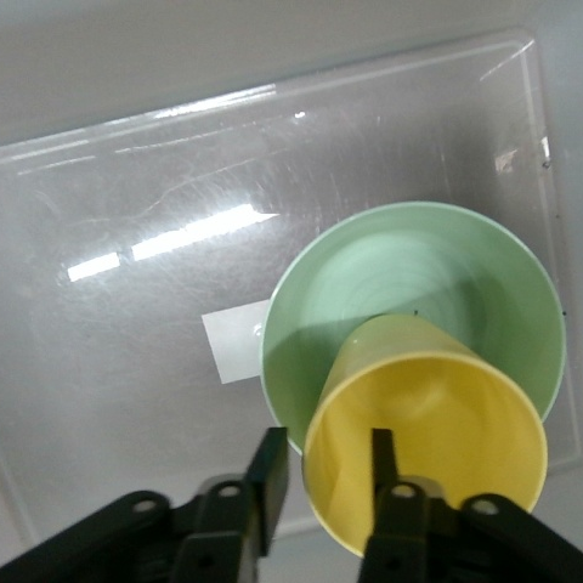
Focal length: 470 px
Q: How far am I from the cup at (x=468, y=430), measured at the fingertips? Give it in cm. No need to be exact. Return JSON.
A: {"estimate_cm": 7}
